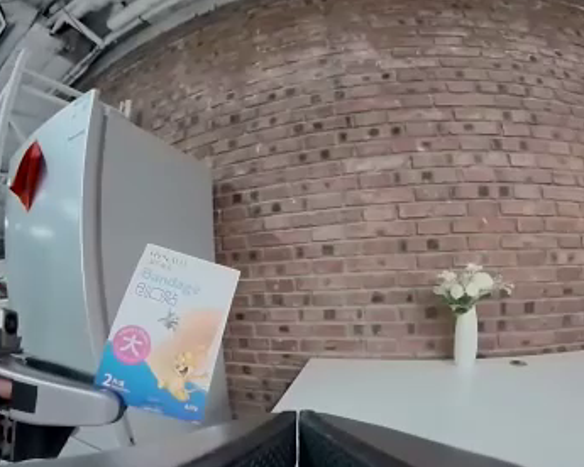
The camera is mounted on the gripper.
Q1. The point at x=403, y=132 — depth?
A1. 26.3 in

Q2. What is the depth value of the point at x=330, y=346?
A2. 25.8 in

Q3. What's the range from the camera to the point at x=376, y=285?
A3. 25.2 in

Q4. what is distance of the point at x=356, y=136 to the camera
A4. 27.7 in

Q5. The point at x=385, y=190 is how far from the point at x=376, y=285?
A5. 9.9 in

